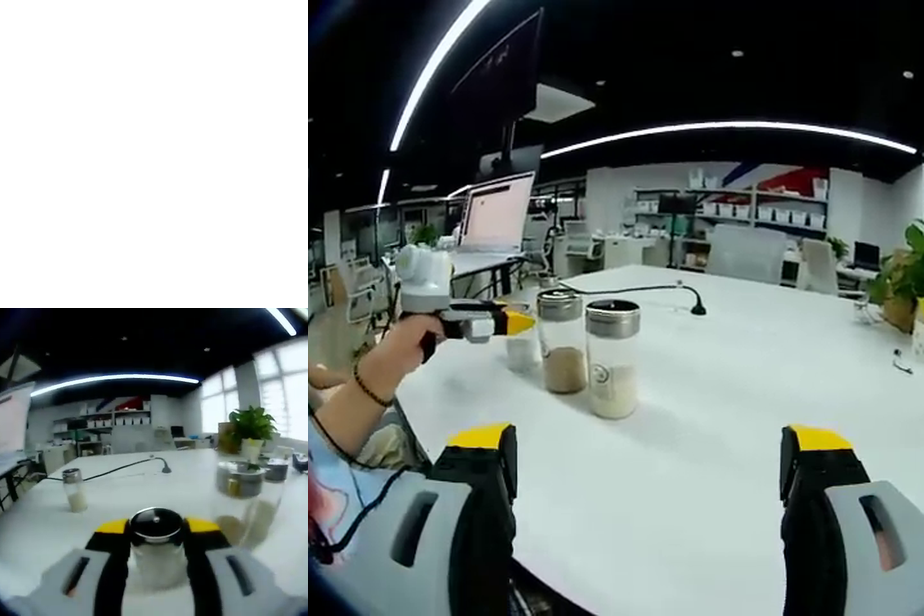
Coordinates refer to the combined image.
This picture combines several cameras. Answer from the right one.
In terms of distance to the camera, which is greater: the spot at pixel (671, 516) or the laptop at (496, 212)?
The laptop at (496, 212).

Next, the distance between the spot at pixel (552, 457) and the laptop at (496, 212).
Approx. 76.8 cm.

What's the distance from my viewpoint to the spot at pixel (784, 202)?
Approx. 402.1 cm.

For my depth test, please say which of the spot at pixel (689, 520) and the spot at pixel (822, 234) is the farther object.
The spot at pixel (822, 234).

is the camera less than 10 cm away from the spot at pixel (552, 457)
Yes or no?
No.

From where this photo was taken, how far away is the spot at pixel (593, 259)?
Approx. 395.5 cm.

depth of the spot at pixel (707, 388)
Approx. 34.0 cm.

